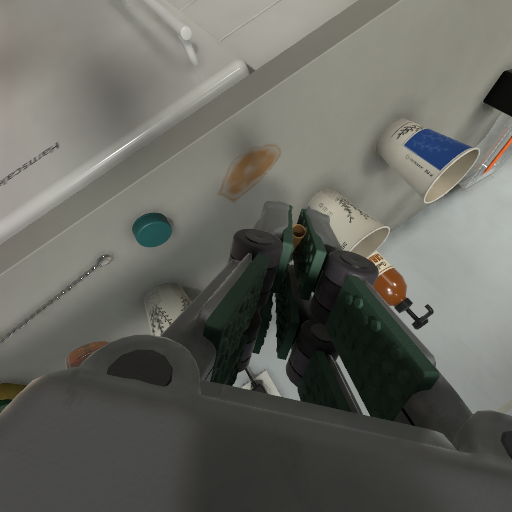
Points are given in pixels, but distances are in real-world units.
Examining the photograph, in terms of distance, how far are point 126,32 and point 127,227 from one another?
31.7 centimetres

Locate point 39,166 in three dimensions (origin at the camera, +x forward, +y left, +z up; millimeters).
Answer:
(328, 250, 104)

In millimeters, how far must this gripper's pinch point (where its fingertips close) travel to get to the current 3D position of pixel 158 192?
213

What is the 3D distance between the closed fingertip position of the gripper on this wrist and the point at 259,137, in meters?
0.227

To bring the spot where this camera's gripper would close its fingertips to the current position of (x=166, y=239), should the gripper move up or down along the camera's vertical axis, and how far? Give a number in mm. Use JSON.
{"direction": "up", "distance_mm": 25}

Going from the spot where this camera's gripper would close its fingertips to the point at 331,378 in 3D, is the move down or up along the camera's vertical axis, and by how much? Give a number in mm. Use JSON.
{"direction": "down", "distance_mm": 31}

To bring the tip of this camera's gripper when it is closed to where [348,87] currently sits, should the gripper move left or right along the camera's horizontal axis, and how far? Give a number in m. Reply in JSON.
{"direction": "right", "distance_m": 0.093}

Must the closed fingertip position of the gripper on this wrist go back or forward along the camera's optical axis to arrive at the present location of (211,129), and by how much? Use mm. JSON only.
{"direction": "forward", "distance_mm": 146}

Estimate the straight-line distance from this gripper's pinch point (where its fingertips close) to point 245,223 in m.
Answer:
0.289

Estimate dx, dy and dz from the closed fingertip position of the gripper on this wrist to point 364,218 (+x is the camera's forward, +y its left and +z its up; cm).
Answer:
(27.4, -14.2, 5.9)

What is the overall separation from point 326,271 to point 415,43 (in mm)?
383

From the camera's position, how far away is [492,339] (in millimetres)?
631

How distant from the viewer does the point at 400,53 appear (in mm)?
327

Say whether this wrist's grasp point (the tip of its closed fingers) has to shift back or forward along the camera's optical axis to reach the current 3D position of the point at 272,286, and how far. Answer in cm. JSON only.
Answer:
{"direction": "back", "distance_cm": 3.0}

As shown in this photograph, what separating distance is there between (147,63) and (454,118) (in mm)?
512

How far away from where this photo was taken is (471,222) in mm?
746

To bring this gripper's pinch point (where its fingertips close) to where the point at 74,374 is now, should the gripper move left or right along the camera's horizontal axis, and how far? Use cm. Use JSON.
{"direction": "left", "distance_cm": 3.4}

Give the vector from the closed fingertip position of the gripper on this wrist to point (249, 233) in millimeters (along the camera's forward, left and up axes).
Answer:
(-41, 14, 13)

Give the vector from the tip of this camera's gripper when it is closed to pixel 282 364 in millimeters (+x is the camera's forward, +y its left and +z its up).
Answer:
(598, -55, -272)

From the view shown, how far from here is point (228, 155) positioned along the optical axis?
0.306 m
